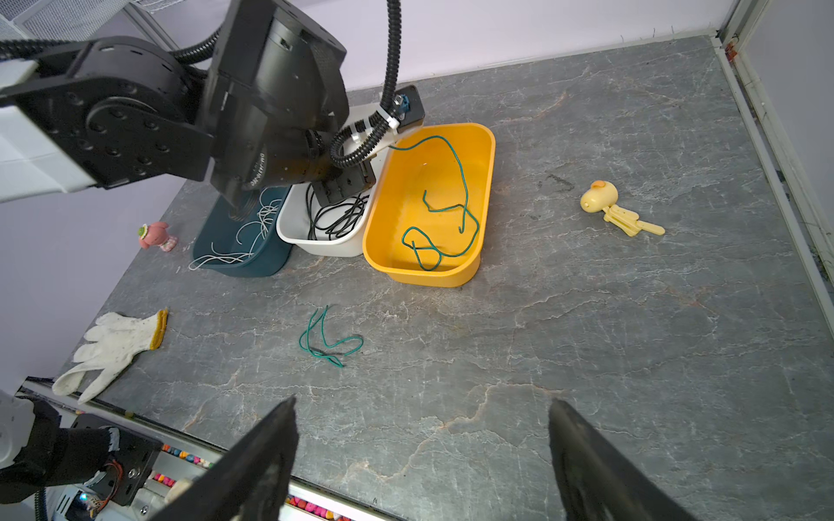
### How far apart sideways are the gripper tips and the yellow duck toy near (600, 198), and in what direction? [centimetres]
right 22.9 centimeters

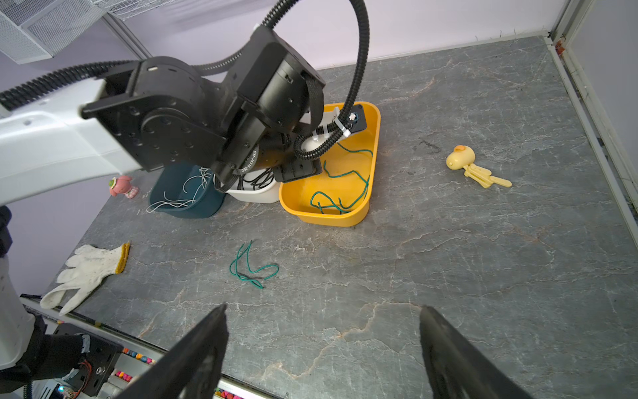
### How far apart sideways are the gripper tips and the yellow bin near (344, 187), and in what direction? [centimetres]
right 4.7 centimeters

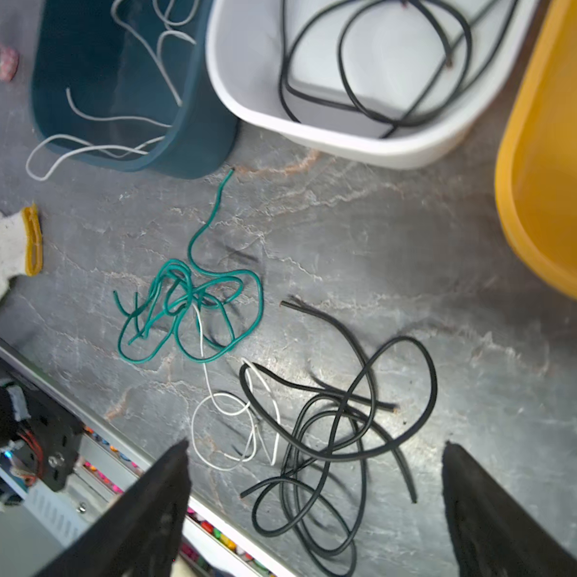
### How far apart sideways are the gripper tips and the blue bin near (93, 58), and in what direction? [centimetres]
left 18.7 centimeters

